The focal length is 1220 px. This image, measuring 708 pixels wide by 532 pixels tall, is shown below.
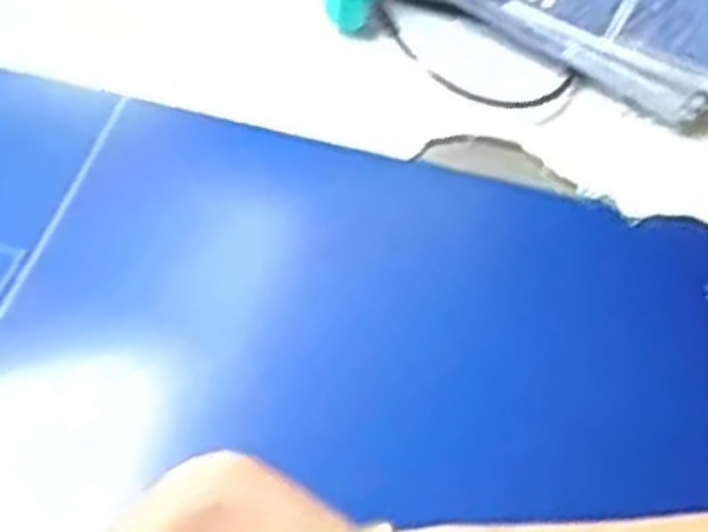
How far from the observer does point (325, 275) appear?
53.6 cm

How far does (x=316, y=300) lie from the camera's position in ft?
1.74

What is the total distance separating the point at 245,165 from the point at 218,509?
9.95 inches

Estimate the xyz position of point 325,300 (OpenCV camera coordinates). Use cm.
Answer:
(-1.3, 1.5, 53.0)

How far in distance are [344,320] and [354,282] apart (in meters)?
0.02

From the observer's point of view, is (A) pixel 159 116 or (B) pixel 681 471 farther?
(A) pixel 159 116

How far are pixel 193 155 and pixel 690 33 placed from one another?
0.832 ft

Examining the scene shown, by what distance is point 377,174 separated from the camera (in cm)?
56.3

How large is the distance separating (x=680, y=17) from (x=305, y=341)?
0.853ft

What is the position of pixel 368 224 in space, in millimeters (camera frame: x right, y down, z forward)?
(6, -18, 548)

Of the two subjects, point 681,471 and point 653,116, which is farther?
point 653,116

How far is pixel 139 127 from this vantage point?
0.55 meters

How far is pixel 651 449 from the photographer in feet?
1.64

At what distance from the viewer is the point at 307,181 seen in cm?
55.6

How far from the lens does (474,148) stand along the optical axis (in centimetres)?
58.6

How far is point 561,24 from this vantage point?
0.60 metres

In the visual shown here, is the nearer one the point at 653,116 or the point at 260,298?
the point at 260,298

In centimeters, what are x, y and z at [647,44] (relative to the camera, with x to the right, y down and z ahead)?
(14.2, -10.7, 61.4)

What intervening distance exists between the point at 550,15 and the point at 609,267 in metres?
0.14

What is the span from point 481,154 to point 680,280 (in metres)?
0.11

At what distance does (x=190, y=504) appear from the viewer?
32.6cm
